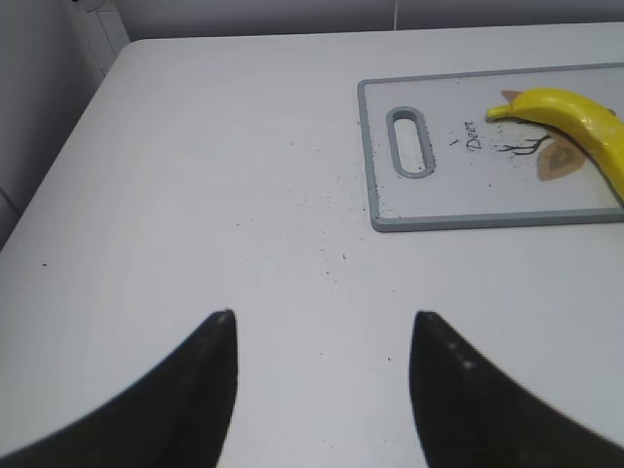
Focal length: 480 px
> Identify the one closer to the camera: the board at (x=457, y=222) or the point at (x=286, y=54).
the board at (x=457, y=222)
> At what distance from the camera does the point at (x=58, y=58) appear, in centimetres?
59.7cm
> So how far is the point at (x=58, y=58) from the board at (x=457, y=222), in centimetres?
51.7cm
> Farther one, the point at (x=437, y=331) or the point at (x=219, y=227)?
the point at (x=219, y=227)
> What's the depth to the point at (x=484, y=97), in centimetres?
53.6cm
